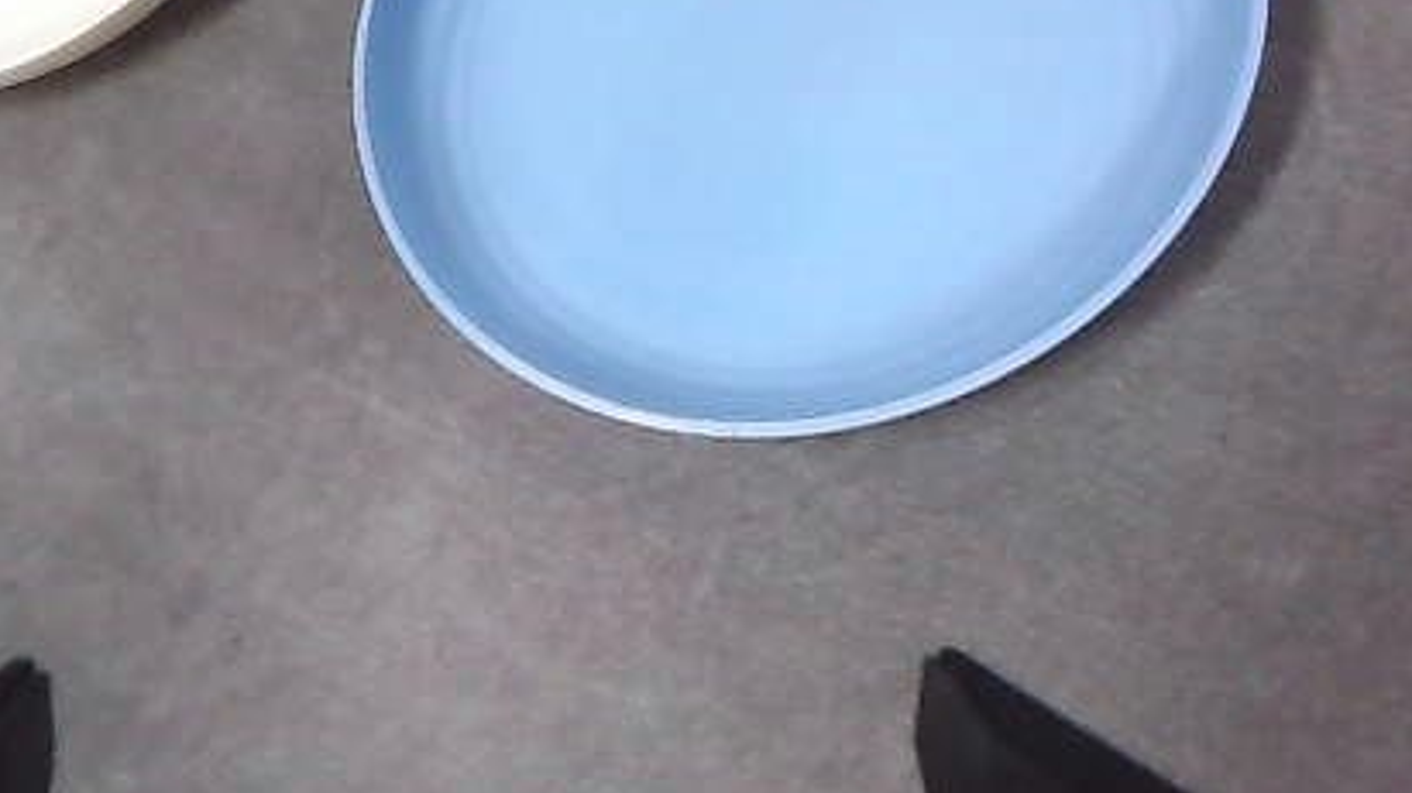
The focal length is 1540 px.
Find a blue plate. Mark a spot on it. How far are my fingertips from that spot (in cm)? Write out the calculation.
Where the fingertips would meet: at (496, 706), depth: about 12.3 cm
Blue plate: at (812, 32), depth: about 36.5 cm
Ahead = object depth - fingertip depth = 36.5 - 12.3 = 24.2 cm
Right of the fingertips: about 7.6 cm
Down from the fingertips: about -10.1 cm
Distance = sqrt(ahead^2 + right^2 + down^2) = sqrt(24.2^2 + 7.6^2 + (-10.1)^2) = 27.3 cm
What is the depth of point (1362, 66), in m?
0.33
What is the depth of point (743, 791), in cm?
31.7
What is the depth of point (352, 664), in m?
0.35
